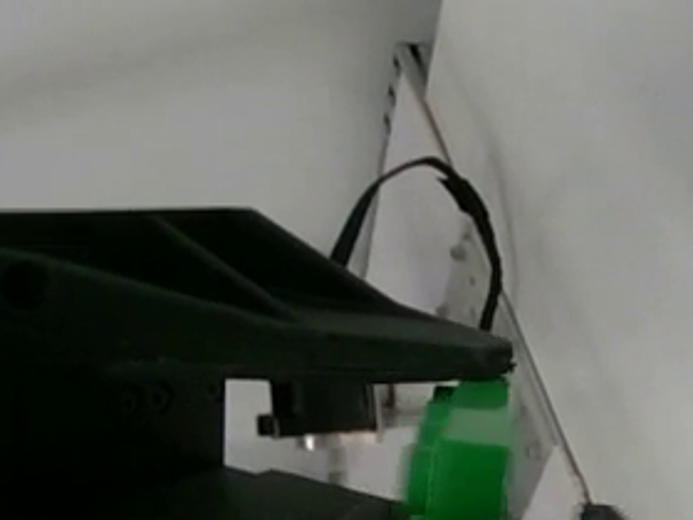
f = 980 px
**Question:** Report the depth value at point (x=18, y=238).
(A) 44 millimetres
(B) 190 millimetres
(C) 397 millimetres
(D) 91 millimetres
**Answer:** B

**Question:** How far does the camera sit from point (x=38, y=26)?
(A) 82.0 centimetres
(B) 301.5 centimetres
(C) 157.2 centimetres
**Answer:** A

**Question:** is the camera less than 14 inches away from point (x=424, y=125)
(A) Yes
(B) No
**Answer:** B

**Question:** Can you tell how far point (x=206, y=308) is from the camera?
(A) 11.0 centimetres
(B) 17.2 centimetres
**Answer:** B

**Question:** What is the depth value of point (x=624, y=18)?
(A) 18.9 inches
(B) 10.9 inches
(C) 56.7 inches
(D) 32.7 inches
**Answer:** A

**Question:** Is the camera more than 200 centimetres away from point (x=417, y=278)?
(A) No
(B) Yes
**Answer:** A

